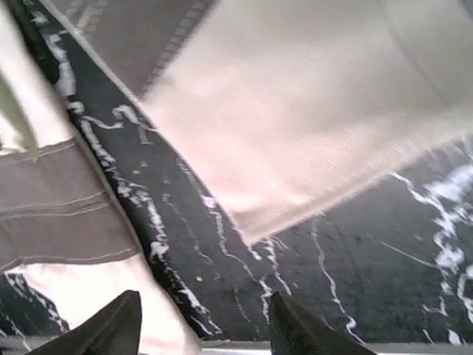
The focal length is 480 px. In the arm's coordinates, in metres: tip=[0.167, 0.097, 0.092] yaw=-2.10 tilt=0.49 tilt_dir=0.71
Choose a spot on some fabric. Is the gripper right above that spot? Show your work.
Fabric: pixel (339, 62)
Going straight down, the gripper lands at: (289, 178)
Offset right in the picture ~ 0.011 m
Offset up in the picture ~ 0.052 m
Picture right, in the arm's axes = (cos(yaw), sin(yaw)) = (cos(-2.10), sin(-2.10)) = (-0.505, -0.863)
Picture up, in the arm's axes = (-sin(yaw), cos(yaw)) = (0.863, -0.505)
Move = offset right * picture right + offset up * picture up = 0.011 * (-0.505, -0.863) + 0.052 * (0.863, -0.505) = (0.039, -0.036) m
Target = tip + move = (0.167, 0.097) + (0.039, -0.036) = (0.206, 0.061) m
Distance to move = sqrt(0.039**2 + (-0.036)**2) = 0.053 m
Lined up (within 0.02 m)? 0.053 >= 0.02, so no
